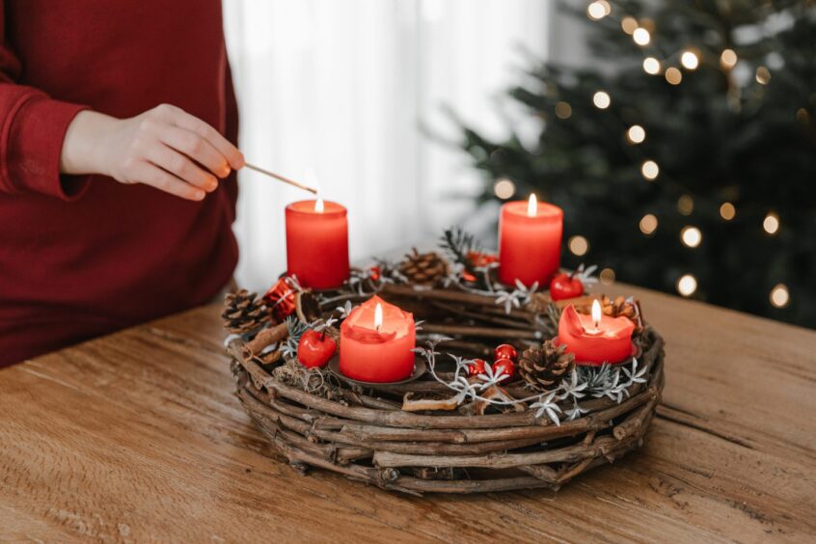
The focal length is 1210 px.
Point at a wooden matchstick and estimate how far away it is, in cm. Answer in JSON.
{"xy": [282, 178], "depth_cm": 106.5}
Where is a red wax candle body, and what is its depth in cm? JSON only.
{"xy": [317, 244], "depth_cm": 111.0}
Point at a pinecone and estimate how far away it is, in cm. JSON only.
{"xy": [545, 366], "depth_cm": 95.8}
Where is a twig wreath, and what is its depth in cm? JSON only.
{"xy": [454, 383], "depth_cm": 95.9}
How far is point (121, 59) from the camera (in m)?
1.22
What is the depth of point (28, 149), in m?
1.07
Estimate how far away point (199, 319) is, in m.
1.27
